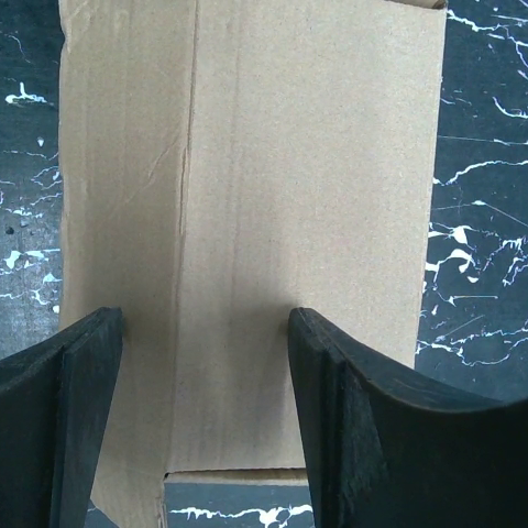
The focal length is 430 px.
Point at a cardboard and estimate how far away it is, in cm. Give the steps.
Location: (249, 142)
Edges: (64, 264), (424, 264)
Span in pixels = 424 - 64 = 360 px
Physical span: about 13.2 cm
Depth = focal length * physical span / span in pixels = 430 * 13.2 / 360 = 15.8 cm
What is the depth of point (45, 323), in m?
0.19
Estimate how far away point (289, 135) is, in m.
0.15
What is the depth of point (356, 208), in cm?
15.3
